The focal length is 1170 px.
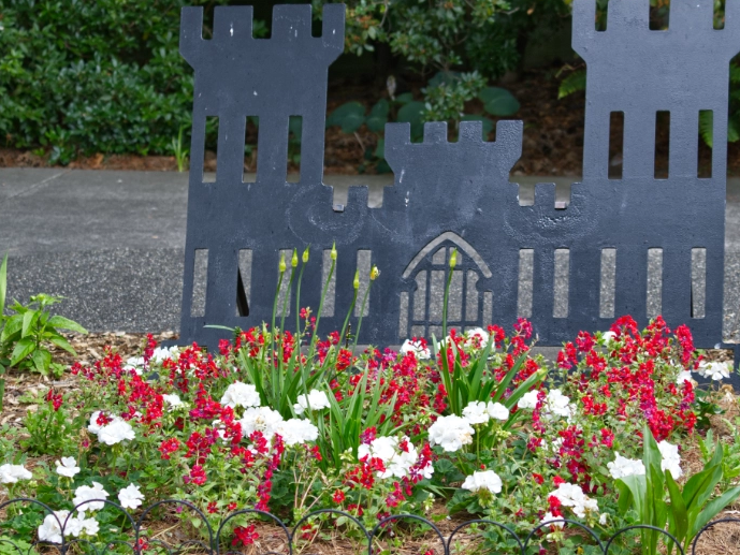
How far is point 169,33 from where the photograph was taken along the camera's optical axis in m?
8.95

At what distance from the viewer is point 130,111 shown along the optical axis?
8.75 meters

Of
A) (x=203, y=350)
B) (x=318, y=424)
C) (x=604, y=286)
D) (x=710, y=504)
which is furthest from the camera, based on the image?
(x=604, y=286)

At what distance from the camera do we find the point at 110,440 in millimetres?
3113

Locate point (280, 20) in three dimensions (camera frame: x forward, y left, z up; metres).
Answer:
(4.20, 0.32, 0.92)

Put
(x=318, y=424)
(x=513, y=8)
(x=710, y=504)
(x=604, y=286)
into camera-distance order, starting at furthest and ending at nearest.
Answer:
(x=513, y=8)
(x=604, y=286)
(x=318, y=424)
(x=710, y=504)

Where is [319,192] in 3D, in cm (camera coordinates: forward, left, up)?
(416, 18, 30)

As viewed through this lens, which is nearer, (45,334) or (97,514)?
(97,514)

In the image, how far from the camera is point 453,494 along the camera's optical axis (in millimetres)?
3267

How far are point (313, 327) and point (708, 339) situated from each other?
1414 millimetres

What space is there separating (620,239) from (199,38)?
1.66 m

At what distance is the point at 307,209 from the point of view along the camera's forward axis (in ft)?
13.7

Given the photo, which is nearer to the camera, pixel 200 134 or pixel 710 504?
pixel 710 504

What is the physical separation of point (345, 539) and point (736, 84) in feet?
20.9

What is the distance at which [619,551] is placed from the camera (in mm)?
2868

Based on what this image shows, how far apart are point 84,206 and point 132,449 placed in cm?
437

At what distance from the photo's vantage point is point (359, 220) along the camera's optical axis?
4148 mm

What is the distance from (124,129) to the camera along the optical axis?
29.0 feet

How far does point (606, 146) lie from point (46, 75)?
5.75 m

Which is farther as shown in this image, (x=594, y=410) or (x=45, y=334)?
(x=45, y=334)

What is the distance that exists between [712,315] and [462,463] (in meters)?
1.30

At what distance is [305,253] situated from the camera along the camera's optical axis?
3.43 metres

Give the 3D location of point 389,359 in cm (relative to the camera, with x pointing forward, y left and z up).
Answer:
(358, -6, -25)
